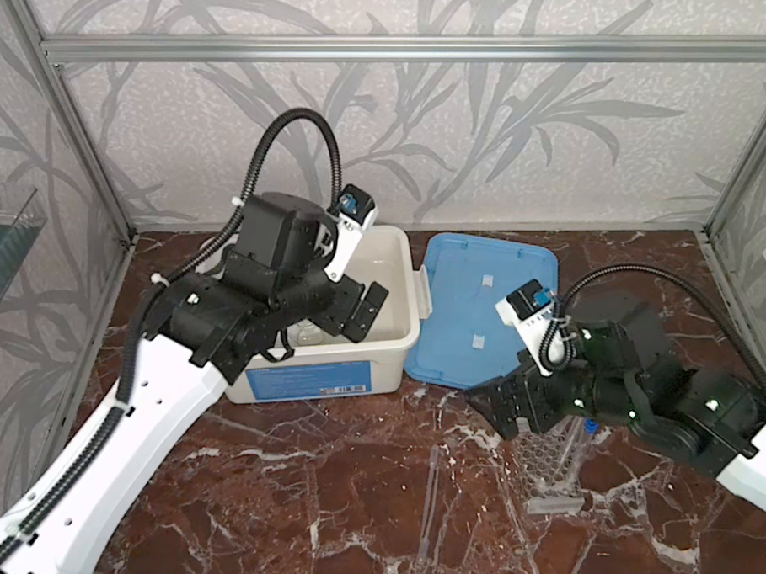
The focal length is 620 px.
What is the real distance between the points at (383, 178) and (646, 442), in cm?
77.4
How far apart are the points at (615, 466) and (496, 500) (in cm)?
19.2
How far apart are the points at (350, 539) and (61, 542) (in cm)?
51.9
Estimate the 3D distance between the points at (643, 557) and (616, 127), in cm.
71.2
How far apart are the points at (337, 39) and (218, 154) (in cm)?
32.8
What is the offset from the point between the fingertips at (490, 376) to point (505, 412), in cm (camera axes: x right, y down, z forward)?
-0.2, 2.1, -10.2
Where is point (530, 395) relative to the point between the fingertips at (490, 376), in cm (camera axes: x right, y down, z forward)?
2.3, 0.3, -10.6
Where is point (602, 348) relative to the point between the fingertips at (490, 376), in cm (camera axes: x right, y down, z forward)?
6.9, -5.3, -18.3
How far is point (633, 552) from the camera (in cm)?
85.0
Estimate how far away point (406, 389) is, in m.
1.008
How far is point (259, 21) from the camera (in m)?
0.955
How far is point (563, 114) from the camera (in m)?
1.090
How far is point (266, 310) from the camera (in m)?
0.510
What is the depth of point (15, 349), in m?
0.939
